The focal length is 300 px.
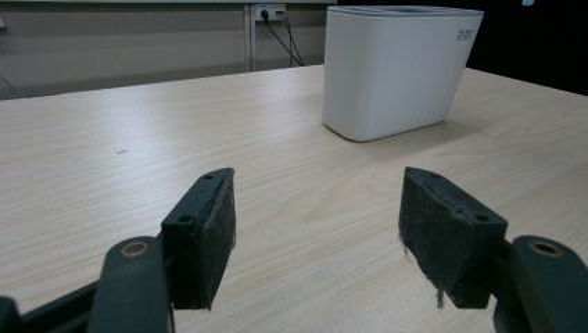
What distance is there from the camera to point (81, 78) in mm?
1222

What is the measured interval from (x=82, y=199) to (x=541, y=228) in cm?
30.9

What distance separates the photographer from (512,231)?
0.195 m

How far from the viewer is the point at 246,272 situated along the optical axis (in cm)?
15.9

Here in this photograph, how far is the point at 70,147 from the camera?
0.262m

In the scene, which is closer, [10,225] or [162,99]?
[10,225]

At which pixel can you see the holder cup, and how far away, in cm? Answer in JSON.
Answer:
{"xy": [398, 65], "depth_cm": 25.3}

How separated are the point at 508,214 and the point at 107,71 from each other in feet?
4.833

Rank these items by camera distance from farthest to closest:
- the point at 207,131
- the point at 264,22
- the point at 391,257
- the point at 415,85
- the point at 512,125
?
the point at 264,22 → the point at 512,125 → the point at 207,131 → the point at 415,85 → the point at 391,257

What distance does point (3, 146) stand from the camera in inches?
10.17

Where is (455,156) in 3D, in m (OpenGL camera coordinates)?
(0.150, 0.010, -0.278)

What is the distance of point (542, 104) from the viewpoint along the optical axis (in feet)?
1.331

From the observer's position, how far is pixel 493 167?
26.3 cm

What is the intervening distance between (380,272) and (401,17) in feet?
0.608

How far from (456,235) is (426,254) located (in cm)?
1.6

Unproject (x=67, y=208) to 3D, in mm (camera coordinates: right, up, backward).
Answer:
(-148, -27, -194)

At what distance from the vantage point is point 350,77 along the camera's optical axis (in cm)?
26.2

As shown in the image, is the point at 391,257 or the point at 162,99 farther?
the point at 162,99
